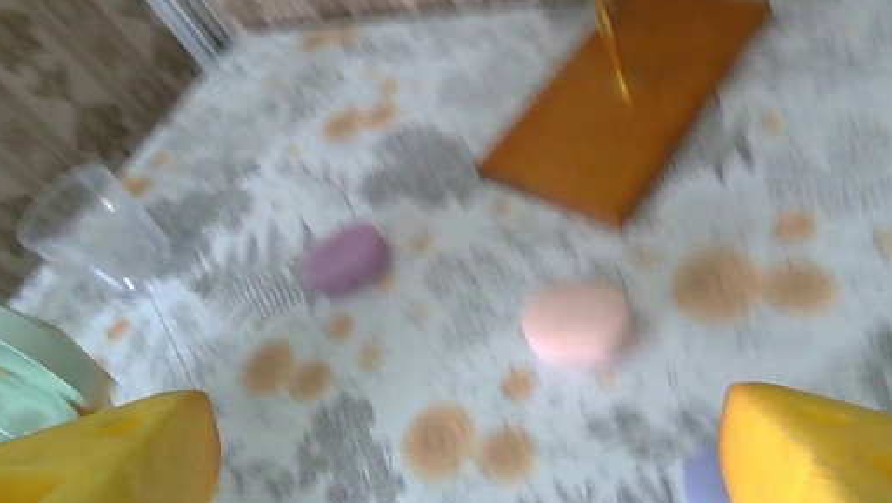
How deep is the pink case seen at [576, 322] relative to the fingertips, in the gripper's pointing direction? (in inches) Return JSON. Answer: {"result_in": 8.6}
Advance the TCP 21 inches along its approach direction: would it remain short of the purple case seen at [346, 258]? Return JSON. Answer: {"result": false}
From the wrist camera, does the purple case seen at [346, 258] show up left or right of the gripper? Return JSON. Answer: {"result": "left"}
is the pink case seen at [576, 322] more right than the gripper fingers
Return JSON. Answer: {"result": true}
